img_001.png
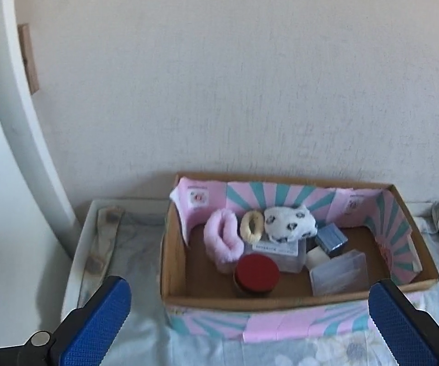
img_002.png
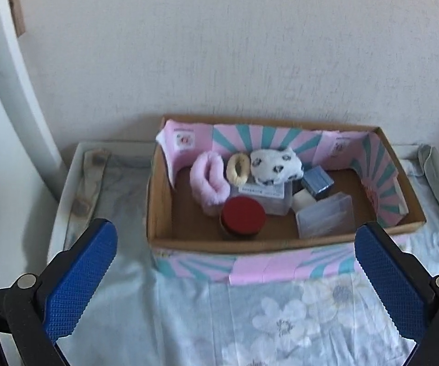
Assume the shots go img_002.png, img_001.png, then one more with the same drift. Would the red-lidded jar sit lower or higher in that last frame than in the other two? lower
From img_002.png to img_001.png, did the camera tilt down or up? up
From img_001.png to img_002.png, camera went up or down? down
